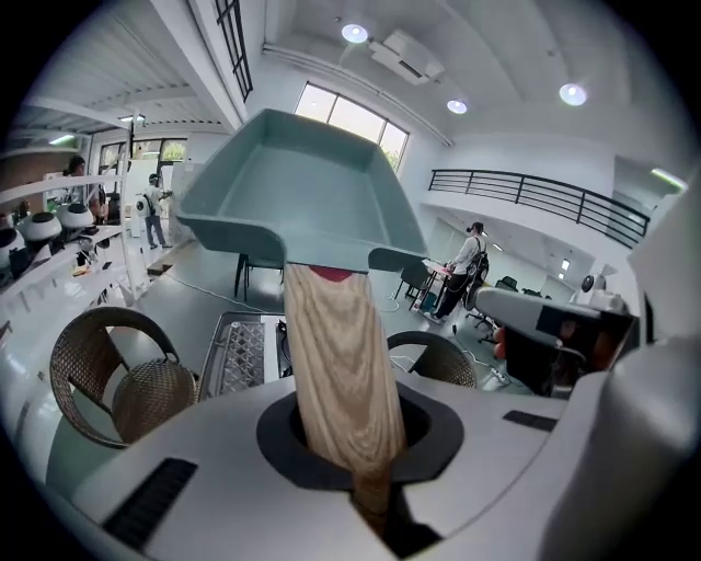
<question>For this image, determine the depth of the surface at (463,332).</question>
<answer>2509 mm</answer>
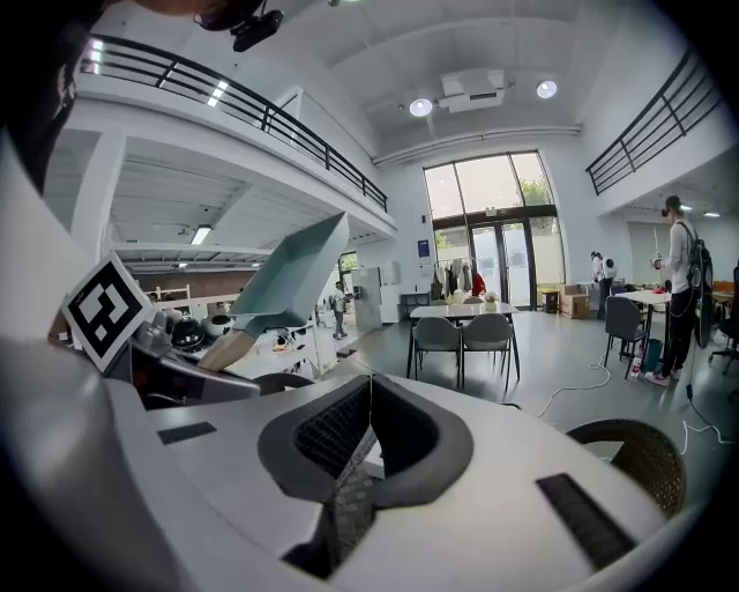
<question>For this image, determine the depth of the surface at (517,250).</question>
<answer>3795 mm</answer>
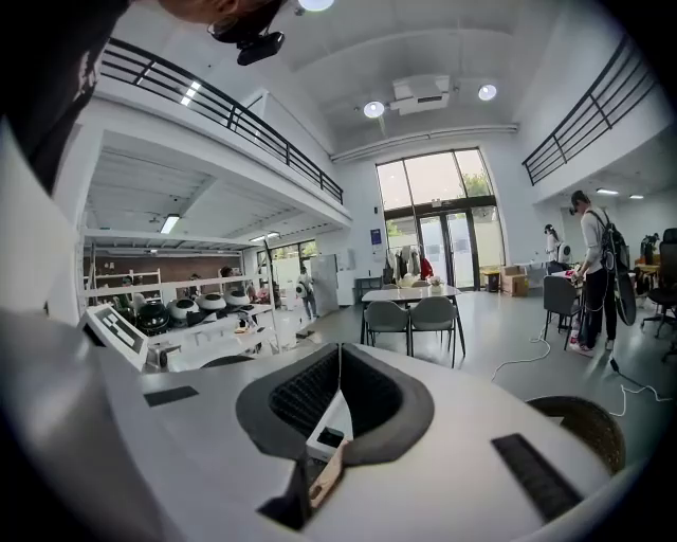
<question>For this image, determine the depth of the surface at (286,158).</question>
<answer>2703 mm</answer>
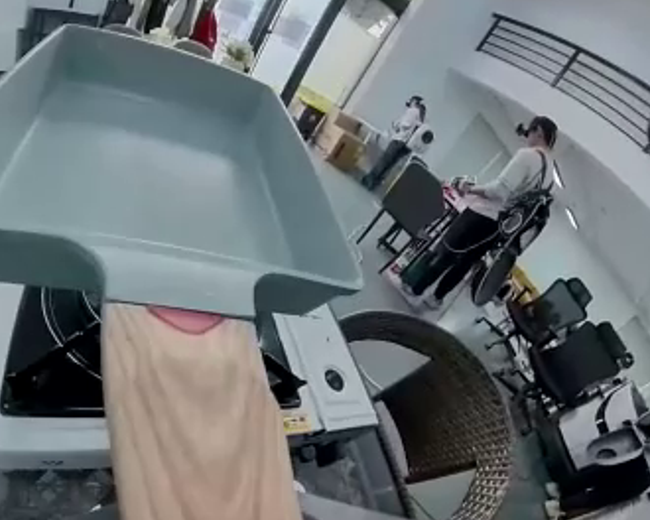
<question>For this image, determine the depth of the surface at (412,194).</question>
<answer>2297 mm</answer>
